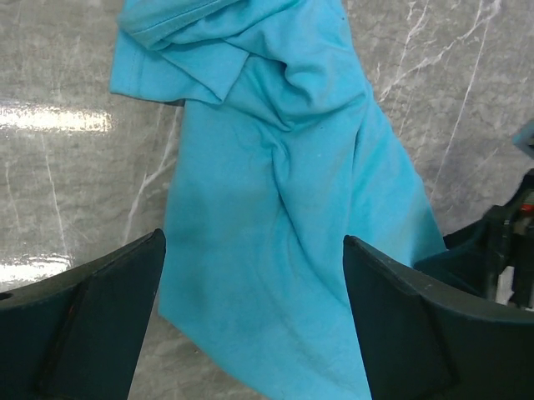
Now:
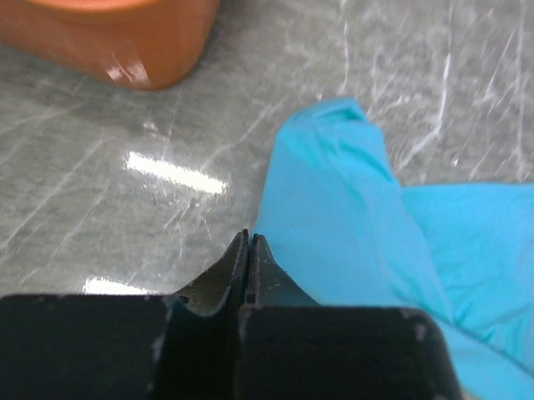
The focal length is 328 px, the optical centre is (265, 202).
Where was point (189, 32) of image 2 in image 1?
out of view
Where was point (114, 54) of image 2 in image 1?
out of view
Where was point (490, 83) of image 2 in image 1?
out of view
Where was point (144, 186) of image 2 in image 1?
out of view
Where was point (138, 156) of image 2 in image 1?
out of view
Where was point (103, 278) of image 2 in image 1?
out of view
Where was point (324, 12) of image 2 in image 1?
out of view
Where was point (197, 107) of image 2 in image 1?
out of view
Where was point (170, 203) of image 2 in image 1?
out of view
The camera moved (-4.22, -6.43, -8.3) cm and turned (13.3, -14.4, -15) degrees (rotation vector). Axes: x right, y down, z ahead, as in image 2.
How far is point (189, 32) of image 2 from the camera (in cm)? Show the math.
Match in image 1: out of view, so can't triangulate
Depth by eye: about 23.6 cm
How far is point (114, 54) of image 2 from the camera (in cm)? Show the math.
Match in image 1: out of view, so can't triangulate
Depth by eye: about 21.8 cm
